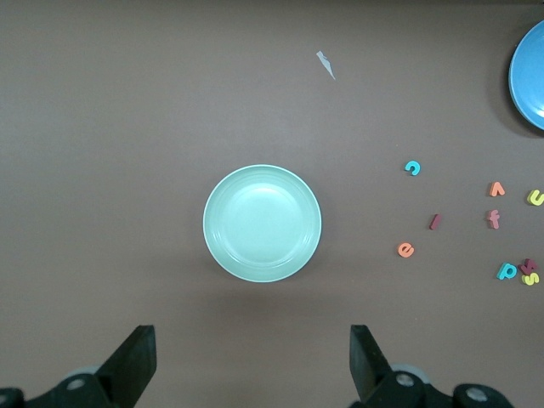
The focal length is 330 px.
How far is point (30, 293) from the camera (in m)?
0.579
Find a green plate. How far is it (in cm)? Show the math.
Position in the image: (261, 212)
Endpoints: (203, 223), (320, 223)
Size in pixels = 320 - 203 = 117 px
Actual size ≈ 19.5 cm
Depth = focal length · actual size / size in pixels = 330 · 19.5 / 117 = 55.0 cm
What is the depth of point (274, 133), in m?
0.563
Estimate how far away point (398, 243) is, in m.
0.579
